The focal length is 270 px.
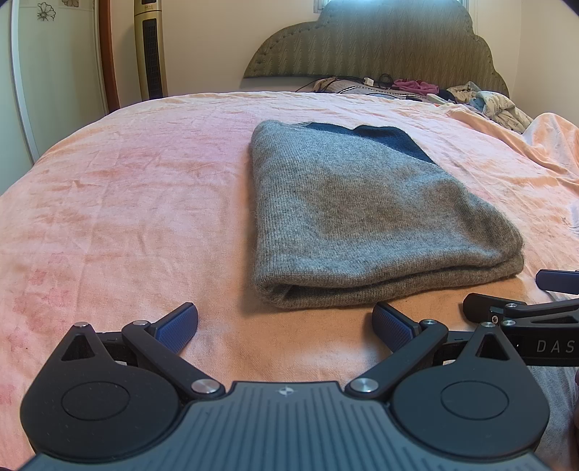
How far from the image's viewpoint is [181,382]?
6.2 centimetres

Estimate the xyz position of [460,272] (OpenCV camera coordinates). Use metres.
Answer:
(0.119, 0.021, 0.156)

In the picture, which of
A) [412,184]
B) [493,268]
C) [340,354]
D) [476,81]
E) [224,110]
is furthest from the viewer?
[476,81]

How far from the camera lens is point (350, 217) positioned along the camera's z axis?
180 millimetres

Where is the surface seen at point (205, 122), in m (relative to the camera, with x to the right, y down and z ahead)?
(-0.138, -0.206, 0.427)

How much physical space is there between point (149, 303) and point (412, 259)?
15.9cm

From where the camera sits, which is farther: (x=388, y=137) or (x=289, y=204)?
(x=388, y=137)

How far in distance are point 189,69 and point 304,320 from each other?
4.607 feet

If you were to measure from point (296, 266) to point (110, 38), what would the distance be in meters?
1.55

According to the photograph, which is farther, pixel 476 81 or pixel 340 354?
pixel 476 81

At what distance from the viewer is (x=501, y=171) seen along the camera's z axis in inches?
12.80

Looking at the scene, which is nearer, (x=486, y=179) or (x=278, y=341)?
(x=278, y=341)

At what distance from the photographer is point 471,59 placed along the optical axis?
122.3 cm

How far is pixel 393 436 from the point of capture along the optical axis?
0.137ft

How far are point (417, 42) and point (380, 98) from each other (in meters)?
1.04

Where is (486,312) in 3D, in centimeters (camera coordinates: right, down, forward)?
(11.4, 4.0, 11.9)

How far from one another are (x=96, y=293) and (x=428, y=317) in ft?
0.70

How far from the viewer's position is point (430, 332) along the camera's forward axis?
0.09m

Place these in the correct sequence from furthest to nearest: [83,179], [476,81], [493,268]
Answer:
[476,81]
[83,179]
[493,268]

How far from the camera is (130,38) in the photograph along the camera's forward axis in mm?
917

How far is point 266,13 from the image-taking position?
3.263ft

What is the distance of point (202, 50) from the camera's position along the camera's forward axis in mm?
1056

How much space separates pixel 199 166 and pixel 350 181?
0.17 m
